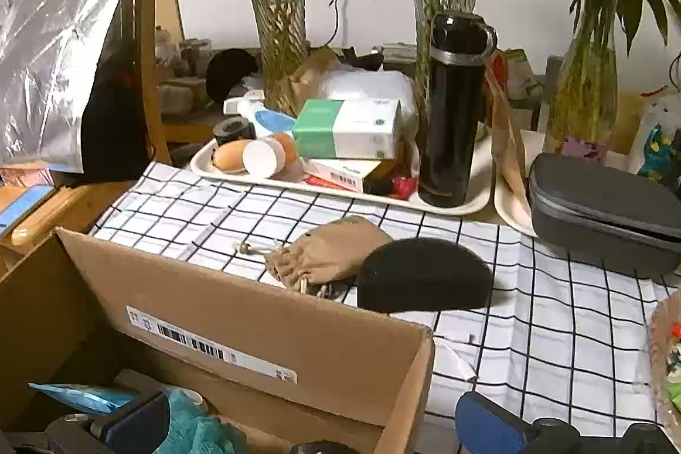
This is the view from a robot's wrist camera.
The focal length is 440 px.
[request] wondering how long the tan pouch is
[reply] about 5.1 in
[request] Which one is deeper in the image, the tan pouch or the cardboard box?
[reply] the tan pouch
